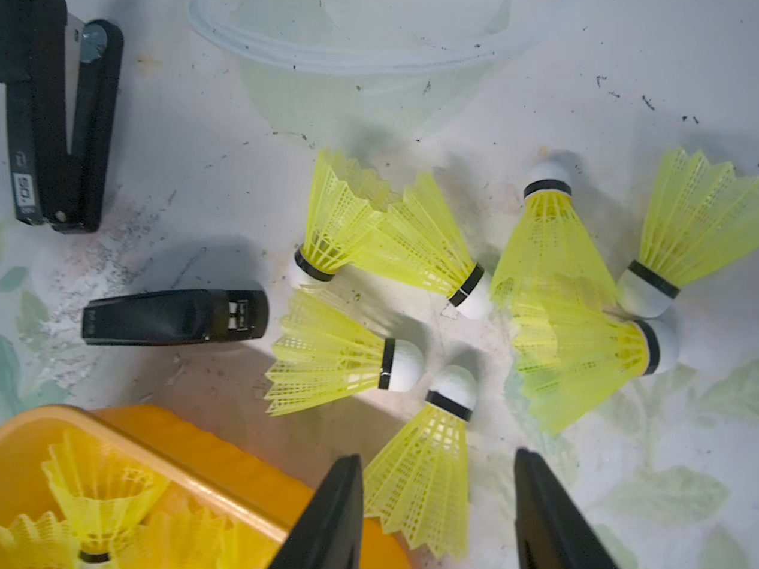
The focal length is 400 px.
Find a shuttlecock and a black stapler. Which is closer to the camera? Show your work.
Shuttlecock: pixel (416, 480), depth ≈ 20.7 cm
Black stapler: pixel (56, 54), depth ≈ 26.5 cm
Depths: 20.7 < 26.5
Closer to the camera: shuttlecock
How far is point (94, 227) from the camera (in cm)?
29.2
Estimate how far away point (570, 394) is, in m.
0.201
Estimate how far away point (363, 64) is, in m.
0.283
